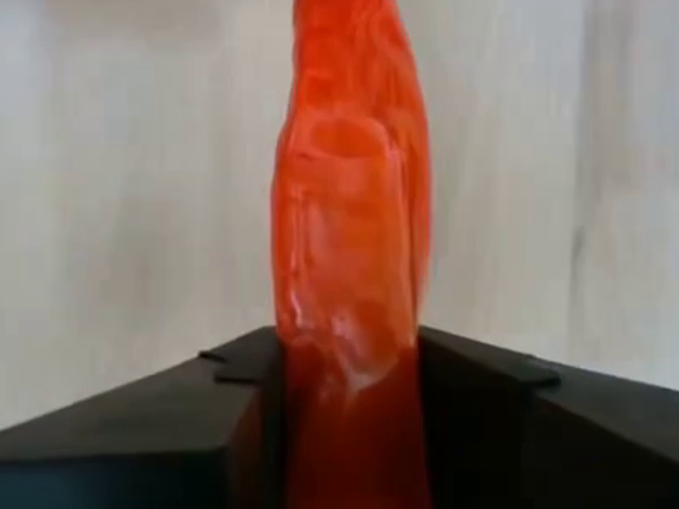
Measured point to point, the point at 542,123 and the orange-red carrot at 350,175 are 8.4 cm apart.
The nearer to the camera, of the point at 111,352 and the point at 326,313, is the point at 326,313.
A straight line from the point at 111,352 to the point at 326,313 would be 8.0 cm long.
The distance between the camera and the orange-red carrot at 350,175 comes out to 9.0 cm.
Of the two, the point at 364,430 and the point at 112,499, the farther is the point at 364,430.
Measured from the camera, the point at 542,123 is 15.2 cm away.
